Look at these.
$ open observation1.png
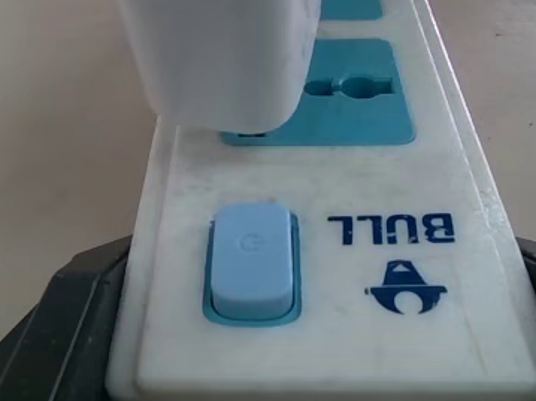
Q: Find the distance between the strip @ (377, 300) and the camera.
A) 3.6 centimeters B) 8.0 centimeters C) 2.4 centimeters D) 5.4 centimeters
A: B
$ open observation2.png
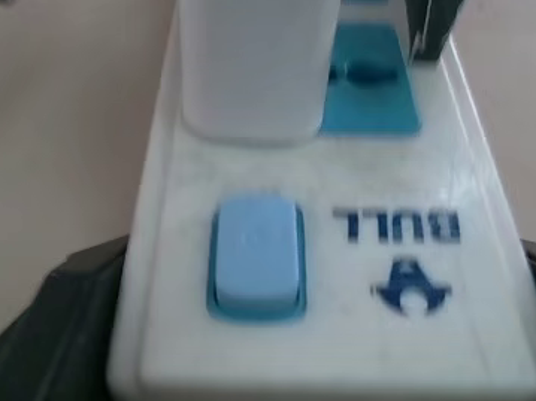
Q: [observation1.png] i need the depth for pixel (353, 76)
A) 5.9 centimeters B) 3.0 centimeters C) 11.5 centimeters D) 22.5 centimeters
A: C
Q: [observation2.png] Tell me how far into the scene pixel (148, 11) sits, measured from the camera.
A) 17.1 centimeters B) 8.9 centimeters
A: A
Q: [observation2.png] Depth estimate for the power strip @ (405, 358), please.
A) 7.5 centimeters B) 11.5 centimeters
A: A
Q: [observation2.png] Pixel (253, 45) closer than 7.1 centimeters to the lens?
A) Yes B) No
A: B
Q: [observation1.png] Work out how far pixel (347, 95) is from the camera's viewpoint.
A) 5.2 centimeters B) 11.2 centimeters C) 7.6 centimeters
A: B
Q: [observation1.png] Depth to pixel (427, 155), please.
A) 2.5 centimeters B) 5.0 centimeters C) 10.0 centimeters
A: C
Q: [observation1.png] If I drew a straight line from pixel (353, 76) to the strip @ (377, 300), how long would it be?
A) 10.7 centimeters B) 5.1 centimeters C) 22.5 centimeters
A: B
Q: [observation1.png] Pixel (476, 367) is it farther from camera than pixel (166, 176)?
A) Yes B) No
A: B
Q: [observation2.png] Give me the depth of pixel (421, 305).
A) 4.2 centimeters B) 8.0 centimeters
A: B
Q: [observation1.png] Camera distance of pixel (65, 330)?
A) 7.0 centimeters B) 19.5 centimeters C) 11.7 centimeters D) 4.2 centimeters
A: A
